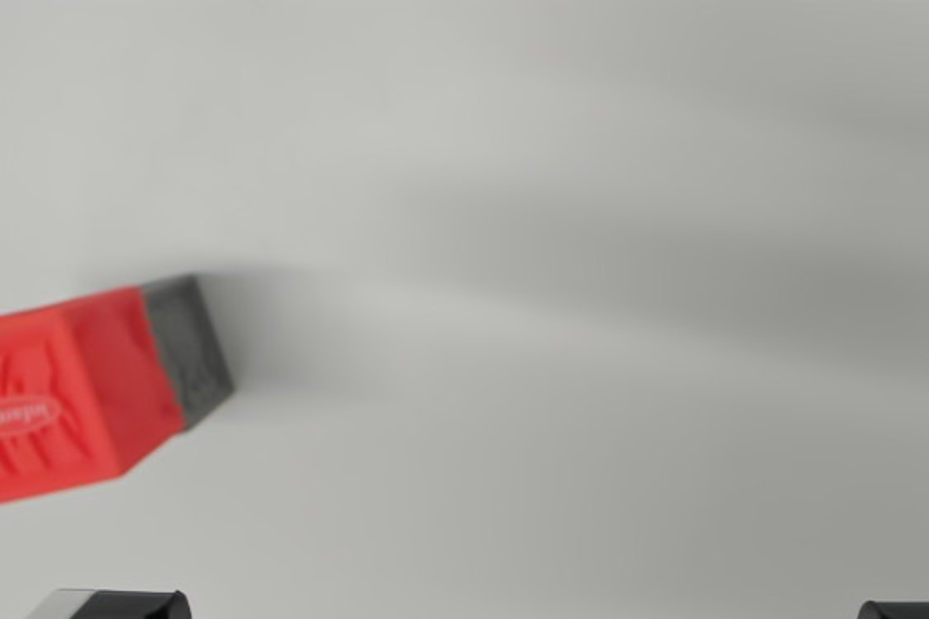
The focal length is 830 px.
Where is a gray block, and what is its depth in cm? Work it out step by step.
Position in the image: (192, 337)
Edge pixels: (165, 279), (211, 411)
Apparent size = sqrt((211 - 165)^2 + (411 - 279)^2) = 140 px
Physical size ≈ 5.4 cm
Distance from the camera = focal length * physical size / apparent size = 830 * 5.4 / 140 = 32.0 cm
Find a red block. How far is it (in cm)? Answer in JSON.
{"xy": [83, 405], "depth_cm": 25.3}
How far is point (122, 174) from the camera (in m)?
0.339
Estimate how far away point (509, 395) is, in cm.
36.5
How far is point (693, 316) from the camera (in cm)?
35.6
